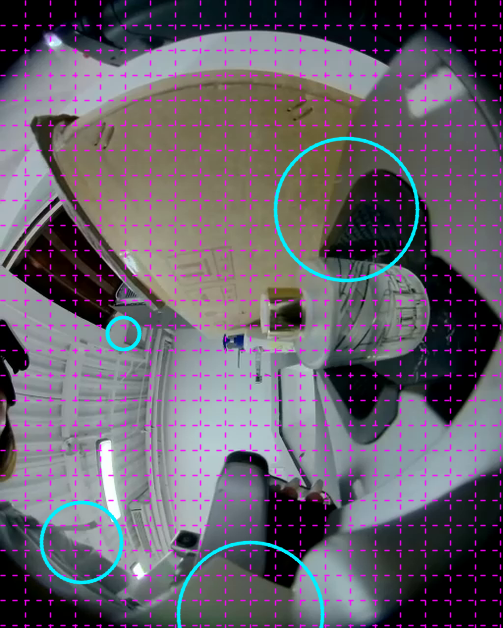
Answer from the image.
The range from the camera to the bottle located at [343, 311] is 6 centimetres.
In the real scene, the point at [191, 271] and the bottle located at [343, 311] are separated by 16 centimetres, point to point.
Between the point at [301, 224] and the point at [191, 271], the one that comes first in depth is the point at [301, 224].
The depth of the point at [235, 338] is 38 centimetres.
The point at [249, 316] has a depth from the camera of 32 centimetres.
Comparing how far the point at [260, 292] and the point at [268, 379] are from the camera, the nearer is the point at [260, 292].
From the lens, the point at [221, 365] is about 250 centimetres away.
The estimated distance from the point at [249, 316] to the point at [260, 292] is 10 centimetres.
